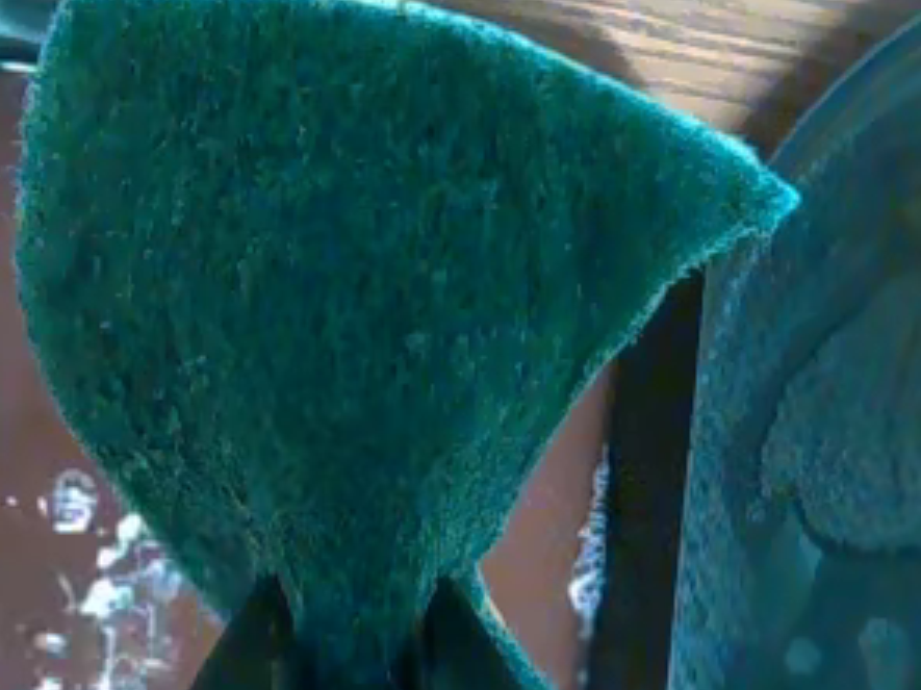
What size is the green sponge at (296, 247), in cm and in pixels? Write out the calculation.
Actual span ≈ 5.8 cm
Opposite edges: (44, 50), (546, 443)
Span in the image = √((546 − 44)² + (443 − 50)²) = 638 px
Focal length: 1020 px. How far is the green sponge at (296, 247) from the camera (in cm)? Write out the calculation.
Distance from the camera = focal length × actual span / span in the image = 1020 × 5.8 / 638 = 9.3 cm
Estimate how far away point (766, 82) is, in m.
0.285
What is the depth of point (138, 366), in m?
0.092
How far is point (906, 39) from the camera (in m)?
0.280
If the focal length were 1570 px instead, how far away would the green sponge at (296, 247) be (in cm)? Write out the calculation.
Distance from the camera = focal length × actual span / span in the image = 1570 × 5.8 / 638 = 14.3 cm
